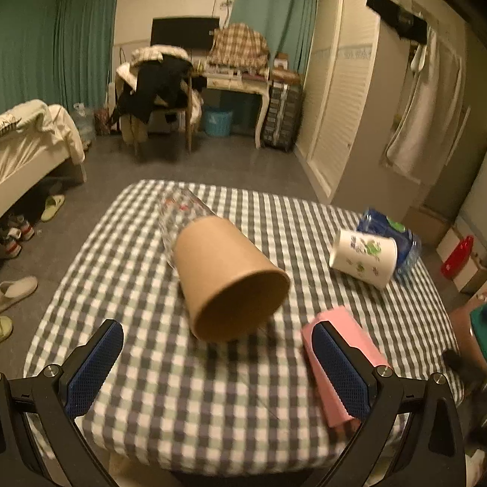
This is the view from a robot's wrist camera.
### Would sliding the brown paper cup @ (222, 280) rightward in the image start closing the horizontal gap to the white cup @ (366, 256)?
Yes.

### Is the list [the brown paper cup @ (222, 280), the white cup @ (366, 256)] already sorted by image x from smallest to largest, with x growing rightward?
Yes.

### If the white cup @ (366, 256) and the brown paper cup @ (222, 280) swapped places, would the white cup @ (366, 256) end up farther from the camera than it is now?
No.

